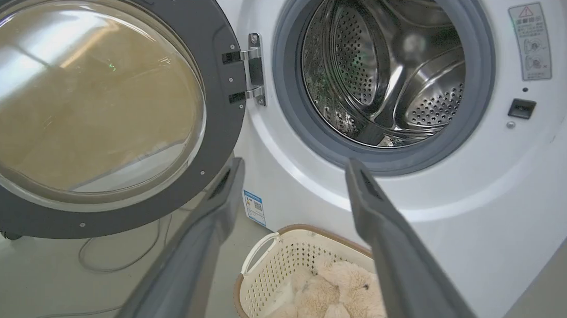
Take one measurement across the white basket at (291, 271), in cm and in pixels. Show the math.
Real size ~ 25.5 cm
Edges: (235, 307), (344, 238)
Size in the image = sqrt((344 - 235)**2 + (307 - 238)**2) = 129 px
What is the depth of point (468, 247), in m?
0.39
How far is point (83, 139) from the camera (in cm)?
34.2
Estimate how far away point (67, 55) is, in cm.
30.1
